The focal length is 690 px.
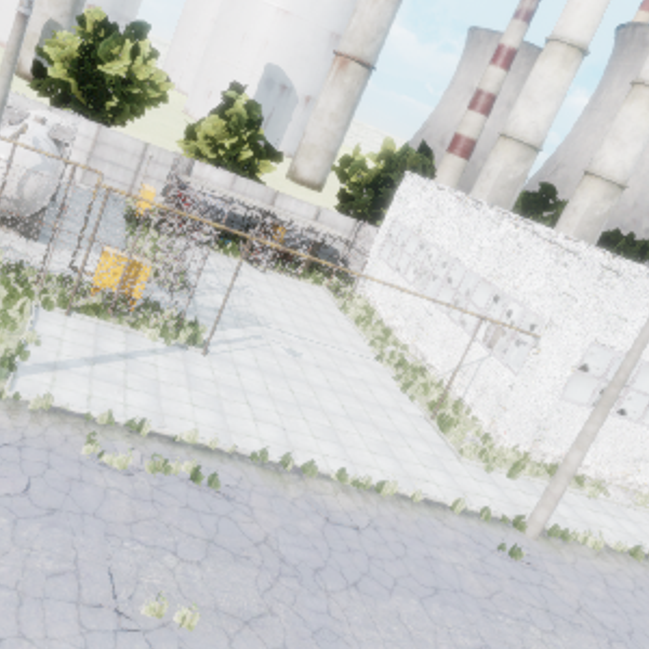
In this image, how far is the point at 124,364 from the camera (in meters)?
20.6

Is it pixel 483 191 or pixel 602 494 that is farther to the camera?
pixel 483 191

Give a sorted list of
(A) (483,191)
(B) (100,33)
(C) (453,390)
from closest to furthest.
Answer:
(C) (453,390) < (B) (100,33) < (A) (483,191)

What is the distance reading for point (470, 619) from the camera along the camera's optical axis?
1643 centimetres

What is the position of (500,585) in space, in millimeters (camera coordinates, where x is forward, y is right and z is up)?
(18418, 4337, -6529)

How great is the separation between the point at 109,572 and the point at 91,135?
106ft

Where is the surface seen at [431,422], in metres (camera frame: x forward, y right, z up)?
(27.04, 3.91, -3.66)

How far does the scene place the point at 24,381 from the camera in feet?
56.6

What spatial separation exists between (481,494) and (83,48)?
3428 centimetres

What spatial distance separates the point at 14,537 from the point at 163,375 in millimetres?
9079

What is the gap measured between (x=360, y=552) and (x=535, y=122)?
34116 mm

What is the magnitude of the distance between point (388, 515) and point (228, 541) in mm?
5597

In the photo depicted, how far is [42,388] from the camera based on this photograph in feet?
56.8

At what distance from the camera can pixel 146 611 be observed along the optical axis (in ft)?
39.7

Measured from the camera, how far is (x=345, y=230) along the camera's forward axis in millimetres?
45948

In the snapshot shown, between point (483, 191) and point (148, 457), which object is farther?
point (483, 191)

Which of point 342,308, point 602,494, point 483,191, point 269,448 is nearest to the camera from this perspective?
point 269,448

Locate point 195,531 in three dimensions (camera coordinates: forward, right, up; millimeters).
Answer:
(14868, -2819, -4389)

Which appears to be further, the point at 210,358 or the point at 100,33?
the point at 100,33

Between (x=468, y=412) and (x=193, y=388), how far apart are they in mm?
13245

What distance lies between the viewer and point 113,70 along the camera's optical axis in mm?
40536

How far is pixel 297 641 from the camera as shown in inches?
522

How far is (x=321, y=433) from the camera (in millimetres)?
22108
